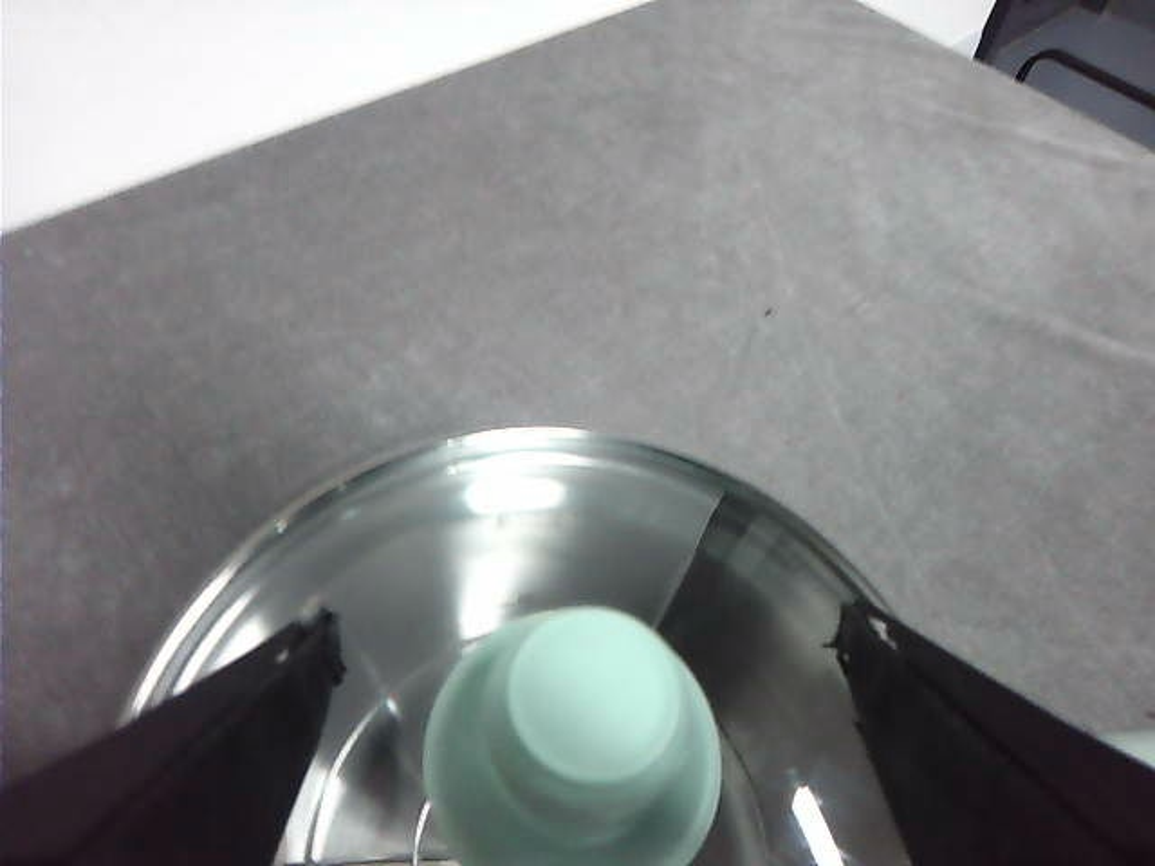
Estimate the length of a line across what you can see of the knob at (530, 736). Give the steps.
Physical size ≈ 5.0 cm
Opposite edges: (425, 736), (719, 736)
Size in pixels = 719 - 425 = 294 px
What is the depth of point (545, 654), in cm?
12.5
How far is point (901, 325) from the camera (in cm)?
45.8
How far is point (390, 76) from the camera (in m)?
0.534
